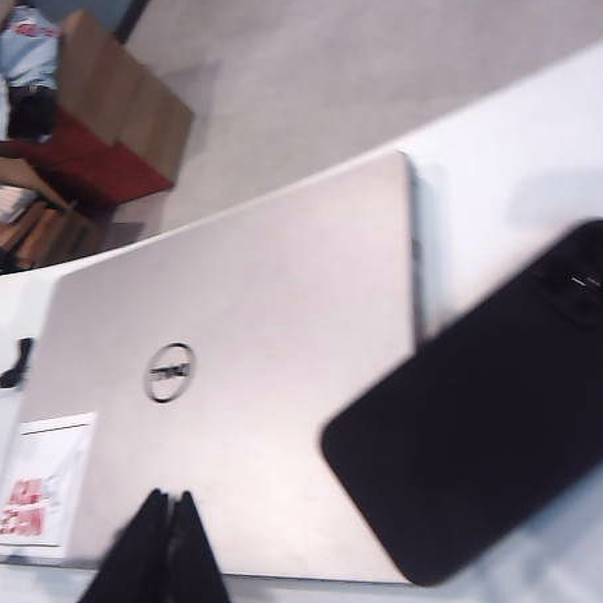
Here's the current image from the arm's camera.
> If the image were flipped so that up becomes down, which side of the dark phone would the laptop be on, left or right?
left
> If the dark phone were knocked straight sideways toward the closer of the photo's left and right edges, which edge would it head for, right or left?
right
> First claim: the dark phone is nearer the camera than the laptop. Second claim: the laptop is nearer the camera than the dark phone. Which is true, the second claim or the first claim?
the first claim
> Does reaching the laptop with the camera take a longer move than reaching the dark phone?
yes
